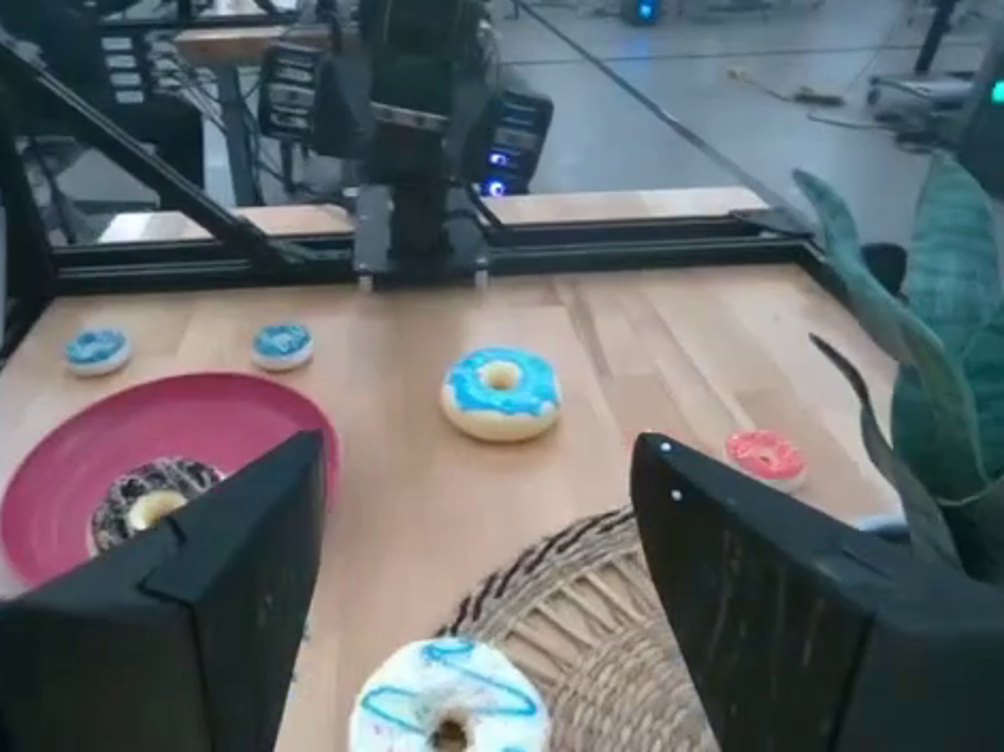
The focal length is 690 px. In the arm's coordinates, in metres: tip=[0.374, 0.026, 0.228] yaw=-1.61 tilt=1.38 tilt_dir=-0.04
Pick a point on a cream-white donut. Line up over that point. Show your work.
Cream-white donut: pixel (446, 697)
Spot straight below the gripper: below the picture
Gap right in the picture: about -0.003 m
Gap up in the picture: about 0.091 m
Picture right, in the arm's axes = (cos(yaw), sin(yaw)) = (cos(-1.61), sin(-1.61)) = (-0.039, -0.999)
Picture up, in the arm's axes = (-sin(yaw), cos(yaw)) = (0.999, -0.039)
Move = gap right * picture right + gap up * picture up = -0.003 * (-0.039, -0.999) + 0.091 * (0.999, -0.039) = (0.091, -0.001) m
Goal = tip + move = (0.374, 0.026) + (0.091, -0.001) = (0.465, 0.025) m
Distance to move = sqrt(0.091^2 + (-0.001)^2) = 0.091 m
Lined up to begin with (within 0.02 m)? 0.091 >= 0.02, so no
